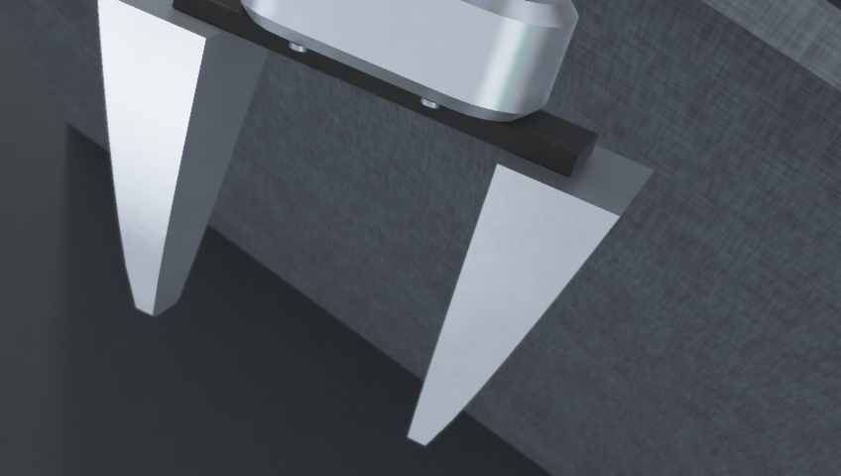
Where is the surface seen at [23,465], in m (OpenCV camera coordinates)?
(-0.319, 0.183, 1.172)

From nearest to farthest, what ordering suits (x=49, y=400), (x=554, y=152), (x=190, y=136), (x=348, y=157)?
(x=554, y=152) < (x=190, y=136) < (x=348, y=157) < (x=49, y=400)

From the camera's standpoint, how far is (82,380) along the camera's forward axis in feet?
3.910

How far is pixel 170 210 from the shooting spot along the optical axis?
1.191ft

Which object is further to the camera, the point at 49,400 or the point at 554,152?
the point at 49,400

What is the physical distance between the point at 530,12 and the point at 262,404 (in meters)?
0.901

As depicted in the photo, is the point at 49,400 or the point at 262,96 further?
the point at 49,400

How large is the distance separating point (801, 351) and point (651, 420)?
254 millimetres

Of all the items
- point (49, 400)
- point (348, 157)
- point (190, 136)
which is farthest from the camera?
point (49, 400)

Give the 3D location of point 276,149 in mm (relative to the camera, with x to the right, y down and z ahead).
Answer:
(-84, -52, 850)

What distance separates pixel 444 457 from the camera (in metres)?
1.176

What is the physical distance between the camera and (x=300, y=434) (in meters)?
1.180

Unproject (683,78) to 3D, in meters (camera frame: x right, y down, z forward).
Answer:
(0.079, -0.048, 0.440)

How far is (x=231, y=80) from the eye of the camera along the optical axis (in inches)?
14.35

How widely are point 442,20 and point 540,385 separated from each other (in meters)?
0.623

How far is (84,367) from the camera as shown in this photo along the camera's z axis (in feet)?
3.920

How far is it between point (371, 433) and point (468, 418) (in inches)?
3.14

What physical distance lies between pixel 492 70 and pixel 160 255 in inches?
4.11

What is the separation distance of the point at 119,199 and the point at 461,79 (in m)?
0.100

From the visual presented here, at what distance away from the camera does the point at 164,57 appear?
1.131 feet

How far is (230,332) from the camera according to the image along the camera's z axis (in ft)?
3.949

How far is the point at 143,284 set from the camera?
377mm

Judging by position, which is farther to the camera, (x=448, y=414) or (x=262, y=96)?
(x=262, y=96)
